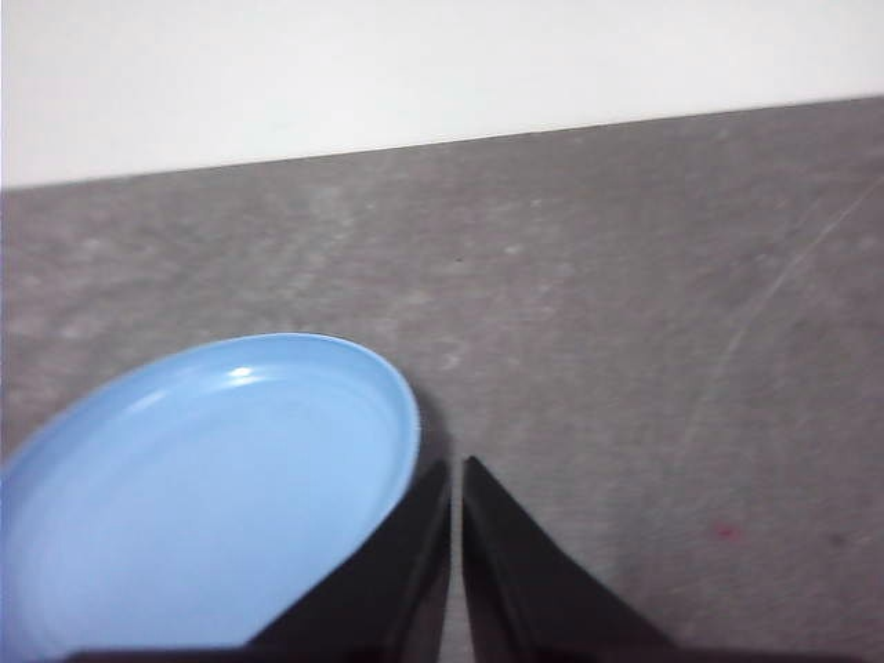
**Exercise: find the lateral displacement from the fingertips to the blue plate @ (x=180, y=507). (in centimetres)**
12.5 left

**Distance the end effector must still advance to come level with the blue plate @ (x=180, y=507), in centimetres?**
13.3

